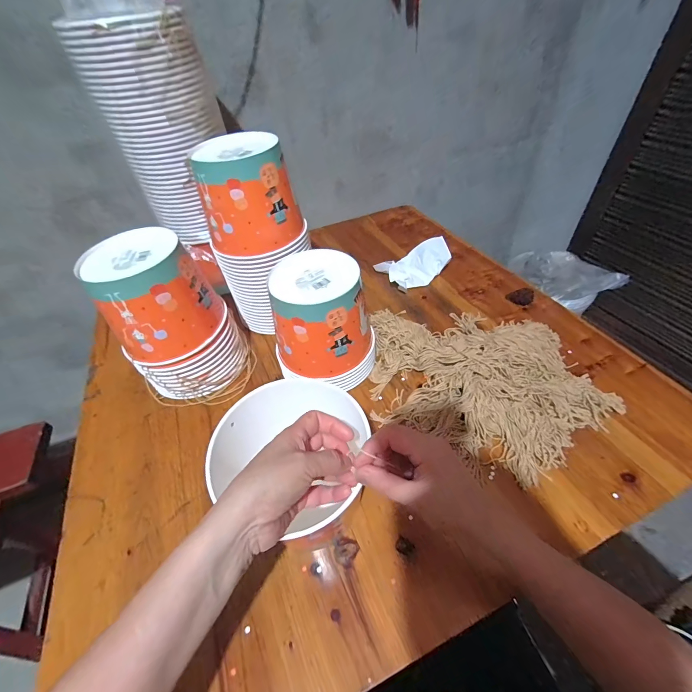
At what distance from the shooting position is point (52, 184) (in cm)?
65.8

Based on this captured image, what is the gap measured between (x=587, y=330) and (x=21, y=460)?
1184 mm

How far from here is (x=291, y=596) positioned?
35.5cm

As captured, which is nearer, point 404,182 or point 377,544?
point 377,544

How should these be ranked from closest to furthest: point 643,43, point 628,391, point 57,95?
point 628,391
point 57,95
point 643,43

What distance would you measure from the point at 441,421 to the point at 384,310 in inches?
10.45

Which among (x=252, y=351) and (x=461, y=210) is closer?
(x=252, y=351)

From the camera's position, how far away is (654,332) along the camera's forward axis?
129.4 centimetres

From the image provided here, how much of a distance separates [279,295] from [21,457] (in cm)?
76.6

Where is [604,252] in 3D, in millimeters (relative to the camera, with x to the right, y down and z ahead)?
(1132, -409, 1436)

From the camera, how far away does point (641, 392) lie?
0.484m

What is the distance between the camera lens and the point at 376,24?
2.211ft

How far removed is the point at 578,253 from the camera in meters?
1.554

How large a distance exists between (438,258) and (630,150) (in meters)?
1.056

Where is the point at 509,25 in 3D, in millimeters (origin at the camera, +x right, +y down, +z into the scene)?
(396, -779, 796)

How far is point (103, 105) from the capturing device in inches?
18.68

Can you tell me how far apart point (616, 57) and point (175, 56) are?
1.236 meters

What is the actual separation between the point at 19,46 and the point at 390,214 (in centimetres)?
78.0

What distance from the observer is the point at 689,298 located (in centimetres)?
123.0

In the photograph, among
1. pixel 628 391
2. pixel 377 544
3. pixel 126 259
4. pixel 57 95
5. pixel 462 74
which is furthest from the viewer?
pixel 462 74

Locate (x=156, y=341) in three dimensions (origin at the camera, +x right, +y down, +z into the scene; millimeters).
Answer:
(-262, -6, 454)

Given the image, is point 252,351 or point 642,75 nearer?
point 252,351

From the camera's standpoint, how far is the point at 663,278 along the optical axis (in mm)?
1281
